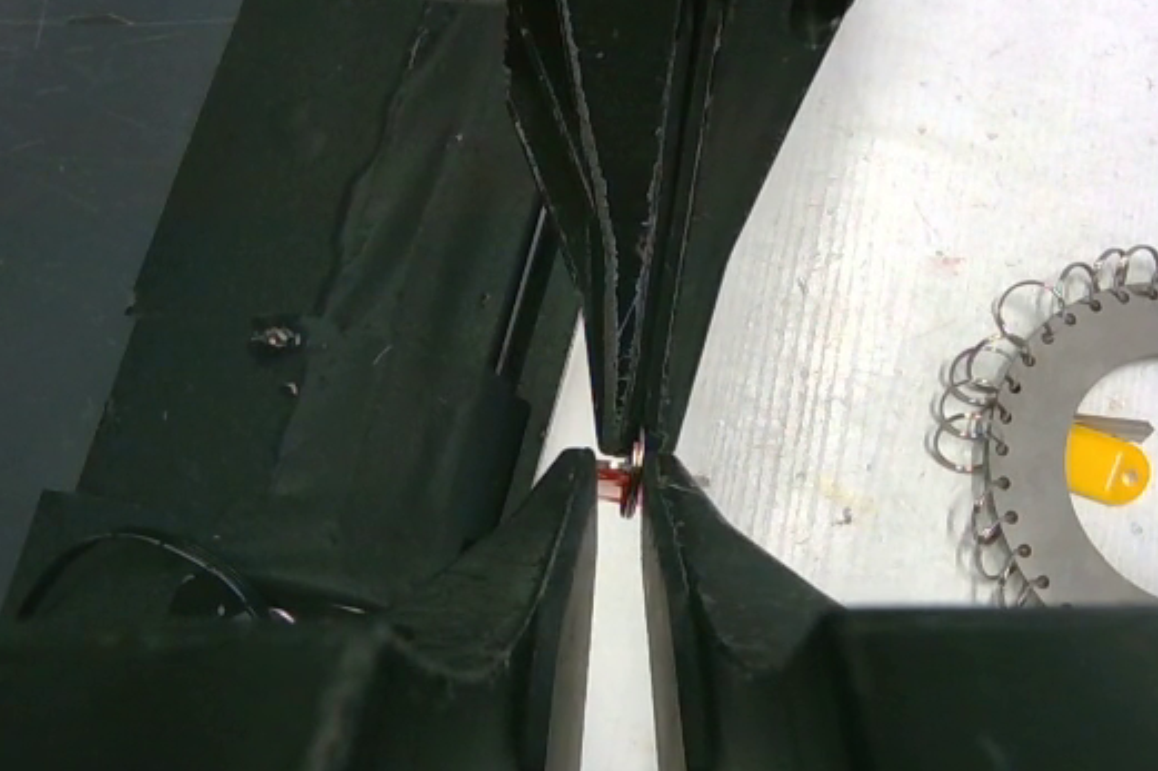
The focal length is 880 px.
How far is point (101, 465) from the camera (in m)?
0.297
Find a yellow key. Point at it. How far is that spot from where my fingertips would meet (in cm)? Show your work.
Where the fingertips would meet: pixel (613, 474), depth ≈ 14.9 cm
Yellow key: pixel (1107, 467), depth ≈ 29.9 cm
Forward = object depth - fingertip depth = 29.9 - 14.9 = 15.0 cm
Right of the fingertips ≈ 16.7 cm
Down from the fingertips ≈ 1.7 cm
Straight-line distance = √(forward² + right² + down²) = √(15.0² + 16.7² + 1.7²) = 22.5 cm
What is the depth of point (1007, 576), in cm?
28.8
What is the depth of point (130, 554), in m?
0.290
